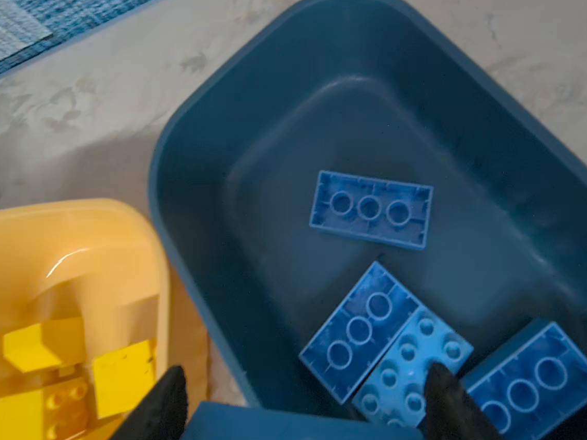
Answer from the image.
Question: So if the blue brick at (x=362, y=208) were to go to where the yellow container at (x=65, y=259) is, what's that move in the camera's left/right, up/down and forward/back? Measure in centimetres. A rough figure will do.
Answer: left: 21, down: 4 and forward: 6

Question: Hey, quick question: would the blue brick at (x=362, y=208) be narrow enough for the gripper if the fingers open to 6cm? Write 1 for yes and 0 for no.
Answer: 1

